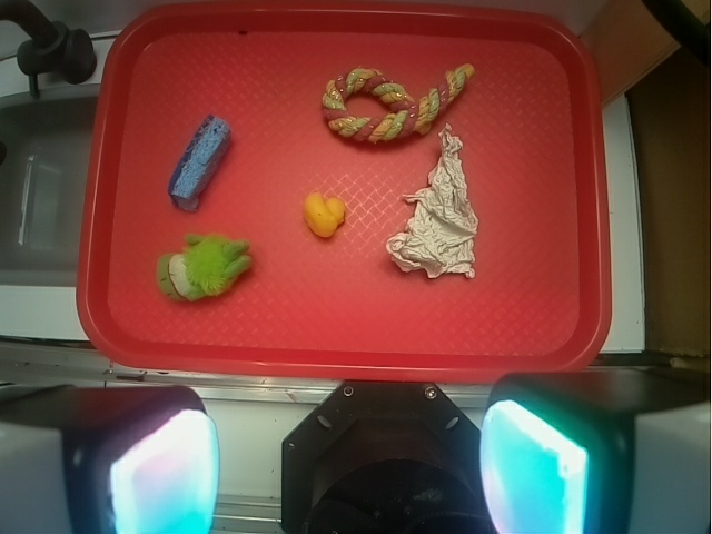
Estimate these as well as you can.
[INFO] the spot at pixel <53, 218>–the green animal located at <205, 268> distance: 17.0 cm
[INFO] measured distance the spot at pixel <125, 275> to the spot at pixel <382, 367>: 21.7 cm
[INFO] the green animal located at <205, 268> observed depth: 25.6 cm
[INFO] the spot at pixel <591, 78> range from camera: 29.5 cm
[INFO] the spot at pixel <382, 367> distance to camera: 26.9 cm
[INFO] real distance the spot at pixel <67, 344> to the spot at pixel <591, 78>: 50.0 cm
[INFO] the spot at pixel <526, 27> observed depth: 29.9 cm
[INFO] the spot at pixel <436, 256> range from camera: 27.5 cm
